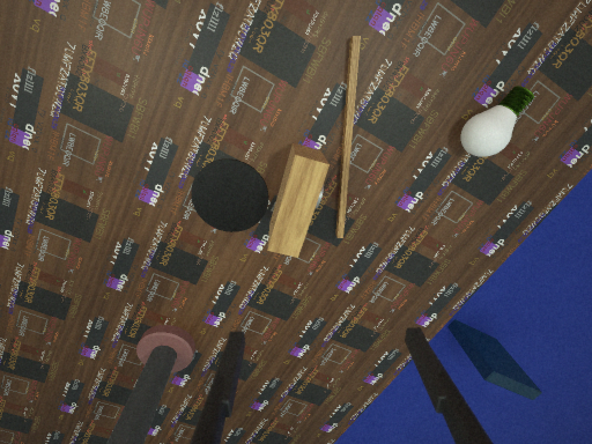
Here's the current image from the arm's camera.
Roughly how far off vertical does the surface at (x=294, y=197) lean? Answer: Approx. 90 deg.
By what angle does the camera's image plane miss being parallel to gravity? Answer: Approx. 66 deg.
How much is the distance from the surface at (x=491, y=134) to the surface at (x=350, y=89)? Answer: Approx. 7 inches.
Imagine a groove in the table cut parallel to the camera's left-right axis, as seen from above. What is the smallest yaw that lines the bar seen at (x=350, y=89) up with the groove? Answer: Approx. 89 deg.
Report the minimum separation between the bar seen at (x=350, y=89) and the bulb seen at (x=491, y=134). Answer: Approx. 5 inches.
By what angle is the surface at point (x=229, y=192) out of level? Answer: Approx. 0 deg.
